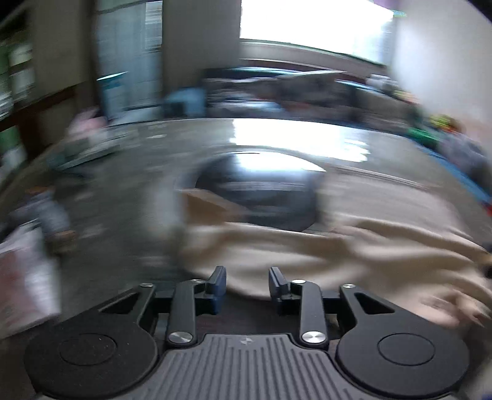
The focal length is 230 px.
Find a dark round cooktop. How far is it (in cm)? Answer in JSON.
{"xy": [275, 186], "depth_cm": 33.3}
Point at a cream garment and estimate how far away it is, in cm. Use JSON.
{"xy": [385, 235], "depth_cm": 25.6}
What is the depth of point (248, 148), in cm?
42.7
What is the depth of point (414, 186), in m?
0.363
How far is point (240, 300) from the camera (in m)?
0.188
